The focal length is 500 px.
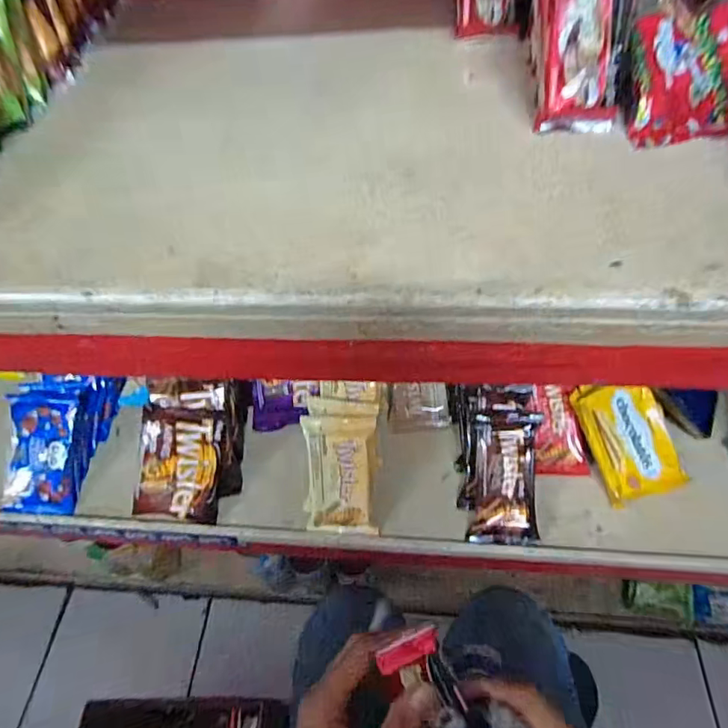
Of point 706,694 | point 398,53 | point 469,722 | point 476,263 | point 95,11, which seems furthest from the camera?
point 706,694

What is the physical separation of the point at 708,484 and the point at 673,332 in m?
0.440

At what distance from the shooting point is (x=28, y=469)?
23.75 inches

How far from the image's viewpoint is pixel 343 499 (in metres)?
0.543

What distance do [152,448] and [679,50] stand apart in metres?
0.576

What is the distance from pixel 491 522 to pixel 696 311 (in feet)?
1.248

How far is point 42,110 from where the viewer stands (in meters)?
0.360

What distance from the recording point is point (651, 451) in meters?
0.552

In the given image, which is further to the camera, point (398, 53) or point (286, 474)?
point (286, 474)

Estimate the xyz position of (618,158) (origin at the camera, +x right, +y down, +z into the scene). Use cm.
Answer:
(14.0, -11.3, 27.3)

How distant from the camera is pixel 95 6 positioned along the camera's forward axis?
0.428 m

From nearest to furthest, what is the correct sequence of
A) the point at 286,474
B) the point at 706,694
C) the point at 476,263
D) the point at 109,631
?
the point at 476,263 → the point at 286,474 → the point at 706,694 → the point at 109,631

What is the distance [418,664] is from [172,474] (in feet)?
1.197

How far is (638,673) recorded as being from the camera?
854 millimetres

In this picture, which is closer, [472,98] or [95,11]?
[472,98]

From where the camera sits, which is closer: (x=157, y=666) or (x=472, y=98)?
(x=472, y=98)

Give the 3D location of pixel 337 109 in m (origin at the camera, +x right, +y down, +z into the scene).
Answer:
(-0.018, -0.170, 0.332)

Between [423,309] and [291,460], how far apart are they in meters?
0.458

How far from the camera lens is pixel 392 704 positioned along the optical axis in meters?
0.307

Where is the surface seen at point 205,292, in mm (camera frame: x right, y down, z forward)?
(-72, -33, 227)

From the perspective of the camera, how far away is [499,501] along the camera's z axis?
533 mm

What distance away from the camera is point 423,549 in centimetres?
54.9

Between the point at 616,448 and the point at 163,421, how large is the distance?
1.667 ft
